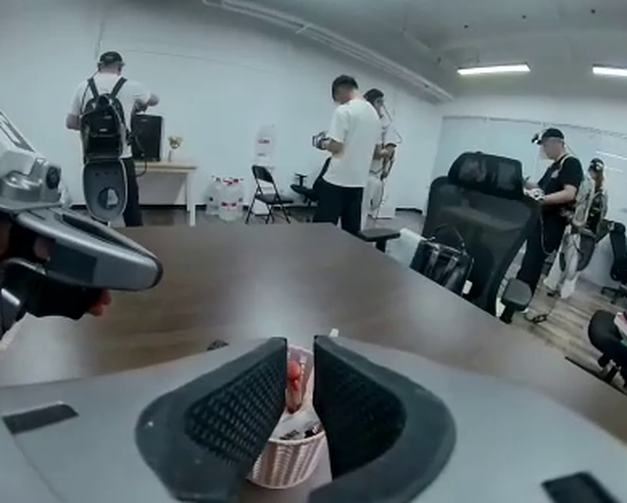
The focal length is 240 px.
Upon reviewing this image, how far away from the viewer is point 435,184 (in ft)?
3.750

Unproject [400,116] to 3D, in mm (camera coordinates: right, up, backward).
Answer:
(1807, 2691, -4352)

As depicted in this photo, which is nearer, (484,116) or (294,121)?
(294,121)

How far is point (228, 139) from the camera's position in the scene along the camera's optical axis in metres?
3.095

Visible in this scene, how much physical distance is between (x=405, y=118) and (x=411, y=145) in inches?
24.15

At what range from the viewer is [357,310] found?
443 millimetres

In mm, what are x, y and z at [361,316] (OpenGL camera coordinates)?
(85, -115, -425)

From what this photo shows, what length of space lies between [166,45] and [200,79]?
2.180ft

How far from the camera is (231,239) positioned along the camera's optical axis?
65.0 centimetres

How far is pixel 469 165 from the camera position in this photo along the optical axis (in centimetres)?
98.9

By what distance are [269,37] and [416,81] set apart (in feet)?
9.531

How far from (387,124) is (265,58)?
7.348 ft

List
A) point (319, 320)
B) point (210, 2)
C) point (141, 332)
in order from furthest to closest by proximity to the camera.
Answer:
point (210, 2) → point (319, 320) → point (141, 332)

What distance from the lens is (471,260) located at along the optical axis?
899mm

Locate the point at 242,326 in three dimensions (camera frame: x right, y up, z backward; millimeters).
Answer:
(-105, -115, -357)

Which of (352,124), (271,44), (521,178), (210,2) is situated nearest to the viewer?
(521,178)

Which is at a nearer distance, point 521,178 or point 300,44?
point 521,178

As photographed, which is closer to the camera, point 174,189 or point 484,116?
point 174,189

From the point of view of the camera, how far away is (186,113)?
105.79 inches

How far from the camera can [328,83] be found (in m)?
3.425

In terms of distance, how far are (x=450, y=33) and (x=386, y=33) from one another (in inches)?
52.79

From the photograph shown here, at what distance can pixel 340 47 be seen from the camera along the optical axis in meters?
3.033

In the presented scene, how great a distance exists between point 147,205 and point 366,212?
9.625ft
